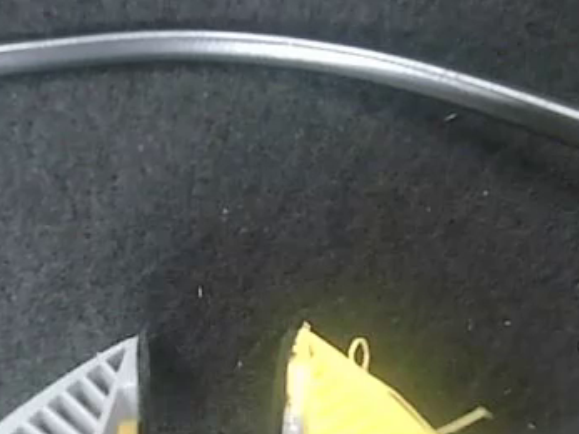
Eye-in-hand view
Q1. Estimate, in the real 3D scene, the distance from the surface at (431, 122) to the surface at (140, 261). Use m. Leave out the unit.
A1. 0.050

Q2. How far apart, point to point, are the surface at (172, 112) and the surface at (271, 394)? Use m. Leave out the unit.
A2. 0.049

Q3. Find the depth of the surface at (172, 112). Use m. Leave out the unit.
A3. 0.114

